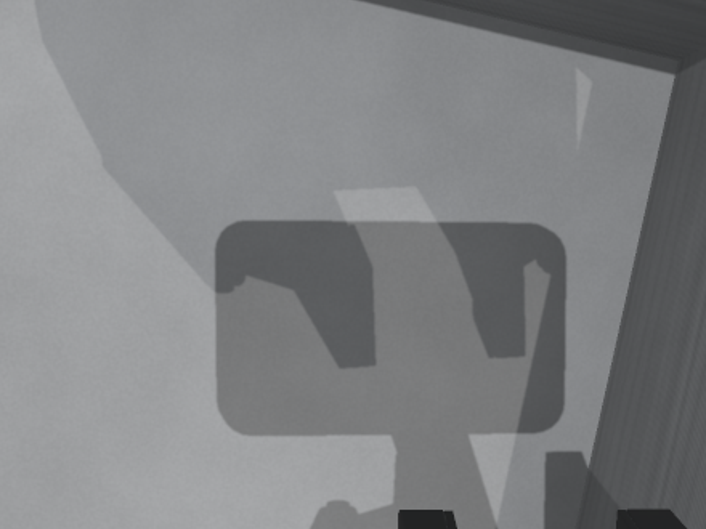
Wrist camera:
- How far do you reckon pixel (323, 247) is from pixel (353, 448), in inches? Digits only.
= 1.7
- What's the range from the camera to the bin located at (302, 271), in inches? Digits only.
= 6.2
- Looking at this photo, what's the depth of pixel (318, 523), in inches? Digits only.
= 6.3
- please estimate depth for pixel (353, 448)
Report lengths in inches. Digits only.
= 6.3
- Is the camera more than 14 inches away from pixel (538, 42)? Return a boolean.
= false
